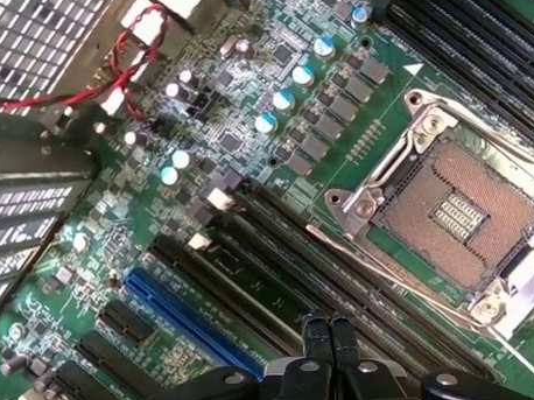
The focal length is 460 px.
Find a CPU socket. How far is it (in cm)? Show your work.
Pixel: (454, 209)
Opposite edges: (402, 168), (508, 261)
Span in the image = sqrt((508 - 402)**2 + (261 - 168)**2) = 141 px
True span ~ 6.1 cm
Distance from the camera = focal length * true span / span in the image = 460 * 6.1 / 141 = 19.9 cm
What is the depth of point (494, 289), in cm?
19.9
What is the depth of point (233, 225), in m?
0.21
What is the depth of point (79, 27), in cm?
17.1
